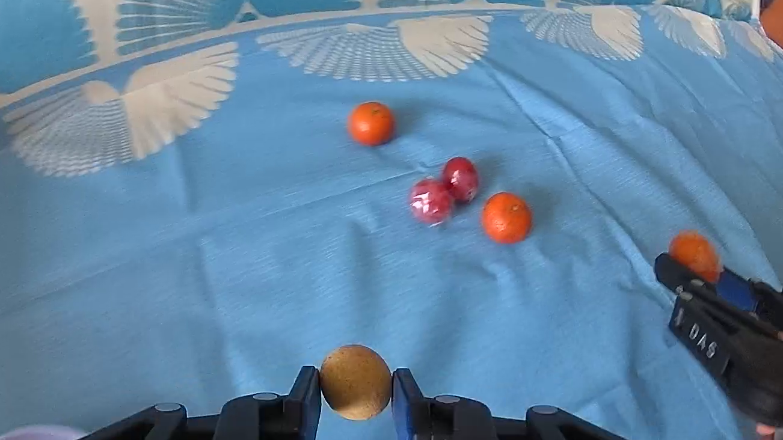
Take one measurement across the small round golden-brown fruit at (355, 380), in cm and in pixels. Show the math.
Actual size ≈ 2.5 cm
Endpoints: (355, 344), (355, 420)
Size in pixels = 420 - 344 = 76 px
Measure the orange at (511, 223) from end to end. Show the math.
Actual size ≈ 3.7 cm
Endpoints: (488, 200), (525, 237)
Size in pixels = √((525 - 488)² + (237 - 200)²) = 52 px
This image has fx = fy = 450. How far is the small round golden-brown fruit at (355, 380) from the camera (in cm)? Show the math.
Distance = focal length · actual size / size in pixels = 450 · 2.5 / 76 = 14.8 cm
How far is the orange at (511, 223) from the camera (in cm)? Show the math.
Distance = focal length · actual size / size in pixels = 450 · 3.7 / 52 = 32.0 cm
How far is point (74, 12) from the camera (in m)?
0.328
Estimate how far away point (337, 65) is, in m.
0.422
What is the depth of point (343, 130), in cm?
37.0
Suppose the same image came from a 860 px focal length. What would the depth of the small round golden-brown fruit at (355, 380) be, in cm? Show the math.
Distance = focal length · actual size / size in pixels = 860 · 2.5 / 76 = 28.3 cm
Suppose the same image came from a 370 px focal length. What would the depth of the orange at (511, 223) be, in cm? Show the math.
Distance = focal length · actual size / size in pixels = 370 · 3.7 / 52 = 26.3 cm
